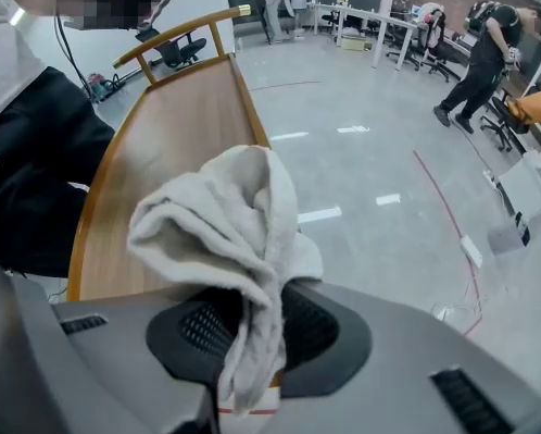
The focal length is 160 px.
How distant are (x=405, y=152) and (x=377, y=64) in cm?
201.6

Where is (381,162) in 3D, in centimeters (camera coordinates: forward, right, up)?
(94.1, 75.0, 34.4)

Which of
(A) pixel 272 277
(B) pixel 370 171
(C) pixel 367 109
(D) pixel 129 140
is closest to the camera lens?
(A) pixel 272 277

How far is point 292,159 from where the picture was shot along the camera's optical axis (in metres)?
1.00

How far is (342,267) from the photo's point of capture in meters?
0.75

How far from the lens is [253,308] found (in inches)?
3.16

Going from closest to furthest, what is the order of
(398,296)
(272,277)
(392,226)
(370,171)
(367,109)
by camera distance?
(272,277) → (398,296) → (392,226) → (370,171) → (367,109)

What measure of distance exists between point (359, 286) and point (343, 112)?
1.30 m

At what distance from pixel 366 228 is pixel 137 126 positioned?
996 millimetres

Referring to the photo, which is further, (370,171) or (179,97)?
(370,171)

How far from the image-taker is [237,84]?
25.0 centimetres

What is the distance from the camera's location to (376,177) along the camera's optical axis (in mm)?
905

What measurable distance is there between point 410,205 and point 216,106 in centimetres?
110.6

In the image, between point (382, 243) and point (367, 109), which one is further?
point (367, 109)

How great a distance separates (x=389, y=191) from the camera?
33.95 inches

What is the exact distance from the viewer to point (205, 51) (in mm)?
1715

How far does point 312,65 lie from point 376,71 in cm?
92.4

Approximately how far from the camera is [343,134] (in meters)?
1.06

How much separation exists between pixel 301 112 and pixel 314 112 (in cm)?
11.1

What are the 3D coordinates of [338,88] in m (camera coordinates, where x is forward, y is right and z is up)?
(1.317, 0.718, 1.294)

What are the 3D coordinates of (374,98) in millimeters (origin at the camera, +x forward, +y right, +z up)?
(1233, 1061, 1150)

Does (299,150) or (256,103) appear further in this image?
(256,103)

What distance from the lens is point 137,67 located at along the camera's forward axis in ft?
5.18
